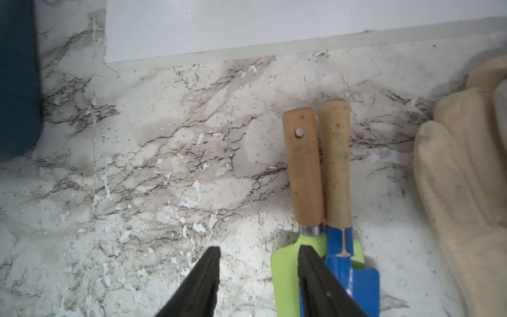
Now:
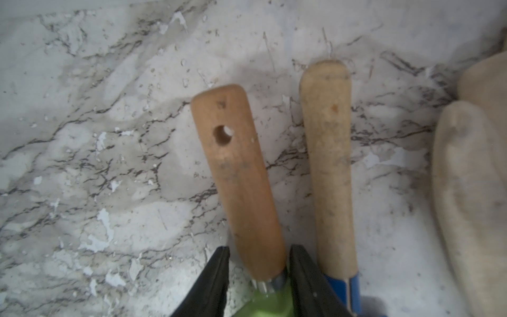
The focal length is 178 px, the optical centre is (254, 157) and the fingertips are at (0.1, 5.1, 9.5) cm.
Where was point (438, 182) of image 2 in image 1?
[417, 171]
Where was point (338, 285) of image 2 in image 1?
[337, 232]
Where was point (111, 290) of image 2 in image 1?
[195, 234]
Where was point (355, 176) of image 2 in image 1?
[363, 168]
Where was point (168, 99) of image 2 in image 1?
[243, 115]
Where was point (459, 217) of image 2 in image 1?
[433, 195]
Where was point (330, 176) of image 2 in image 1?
[334, 164]
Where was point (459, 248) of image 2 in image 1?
[434, 216]
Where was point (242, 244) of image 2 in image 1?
[299, 200]
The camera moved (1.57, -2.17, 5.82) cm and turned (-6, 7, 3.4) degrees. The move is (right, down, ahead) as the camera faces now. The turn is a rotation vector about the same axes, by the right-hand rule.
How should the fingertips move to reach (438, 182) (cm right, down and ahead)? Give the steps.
In image 1: (417, 171)
Lens distortion: small
Corrected for the turn = (417, 171) rotated by (6, -7, -3.4) degrees = (381, 144)
Parallax in x = 381 - 438 = -57 px
Pixels from centre = 381 - 254 = 127 px
Depth = (focal length * move right - pixels from centre * move ahead) / parallax = (178 * 1.57 - 127 * 5.82) / (-57) = (279.46 - 739.14) / (-57) = -459.68 / (-57) = 8.1 cm
Right of the camera = (x - centre x) * depth / focal length = (438 - 254) * 8.1 / 178 = 8.4 cm
Down from the camera = (y - centre y) * depth / focal length = (182 - 157) * 8.1 / 178 = 1.1 cm
Offset = (right, down, depth) - fingertips = (8.4, 1.1, 8.1) - (0.1, 5.1, 9.5) = (8.3, -4.0, -1.4) cm
Between the fingers? no
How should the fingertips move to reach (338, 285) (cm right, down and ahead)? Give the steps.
In image 1: (337, 232)
Lens distortion: small
Corrected for the turn = (337, 232) rotated by (6, -7, -3.4) degrees = (313, 204)
Parallax in y = 204 - 285 = -81 px
Pixels from centre = 204 - 157 = 47 px
Depth = (focal length * move down - pixels from centre * move ahead) / parallax = (178 * (-2.17) - 47 * 5.82) / (-81) = (-386.26 - 273.54) / (-81) = -659.8 / (-81) = 8.1 cm
Right of the camera ~ 3.9 cm
Down from the camera ~ 5.5 cm
Offset = (right, down, depth) - fingertips = (3.9, 5.5, 8.1) - (0.1, 5.1, 9.5) = (3.8, 0.4, -1.4) cm
Between the fingers? maybe
